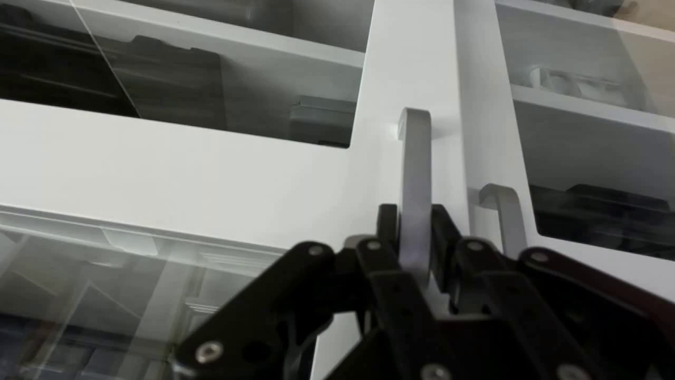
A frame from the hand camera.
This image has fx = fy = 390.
### Compute the depth of the spot at [278, 55] in camera coordinates.
~0.419 meters.

### Checking: how far is the handle seen at [416, 159] from the spot at [423, 258]?
~0.048 meters.

### distance from the spot at [576, 89] to the spot at [278, 55]?
~0.469 meters.

### Give me the depth of the handle seen at [416, 159].
~0.171 meters.

### closer one? the spot at [48, 42] / the spot at [596, 162]
The spot at [48, 42].

